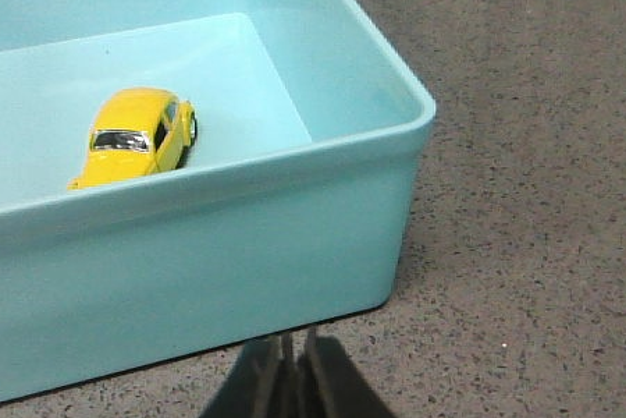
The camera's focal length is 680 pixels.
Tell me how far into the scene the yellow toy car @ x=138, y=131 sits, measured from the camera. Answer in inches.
13.5 inches.
